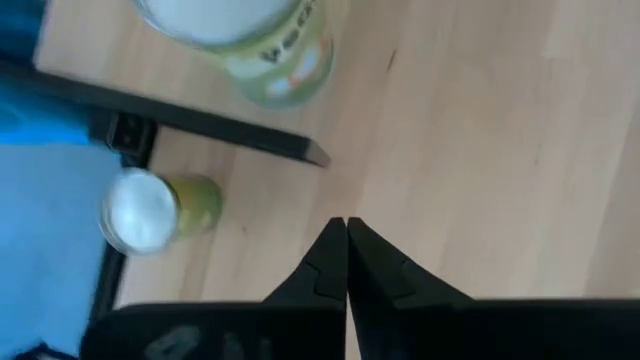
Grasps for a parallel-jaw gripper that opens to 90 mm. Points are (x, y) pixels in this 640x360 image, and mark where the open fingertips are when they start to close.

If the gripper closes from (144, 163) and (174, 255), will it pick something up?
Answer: Yes

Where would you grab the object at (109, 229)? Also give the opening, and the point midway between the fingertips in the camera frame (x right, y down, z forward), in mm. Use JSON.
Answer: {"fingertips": [[151, 160], [167, 258]], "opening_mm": 90, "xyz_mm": [-144, 28, 290]}

